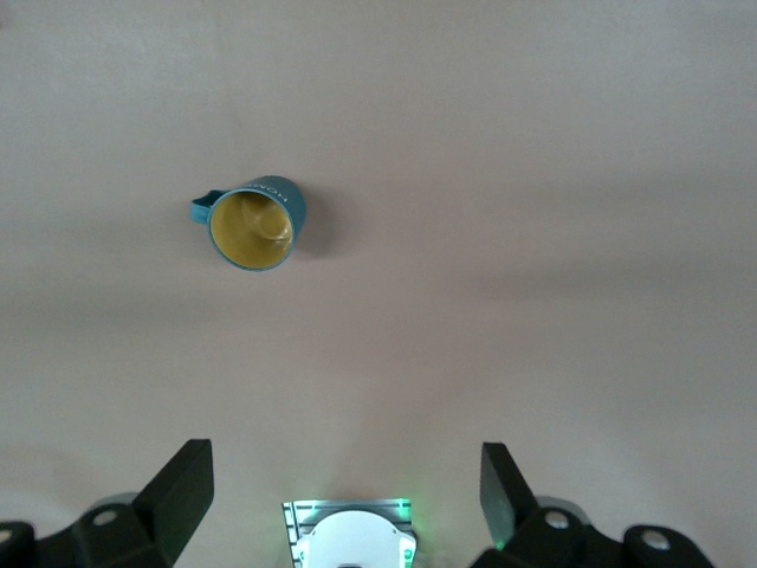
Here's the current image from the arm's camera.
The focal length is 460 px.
the handle vs the cup gripper proximity	the handle
